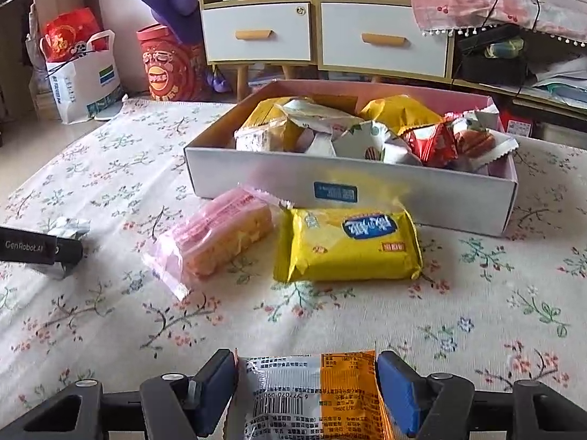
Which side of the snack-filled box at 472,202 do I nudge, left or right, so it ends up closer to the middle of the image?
right
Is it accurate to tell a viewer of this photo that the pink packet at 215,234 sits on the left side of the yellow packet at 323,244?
yes
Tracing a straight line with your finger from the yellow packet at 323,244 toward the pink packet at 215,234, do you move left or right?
left
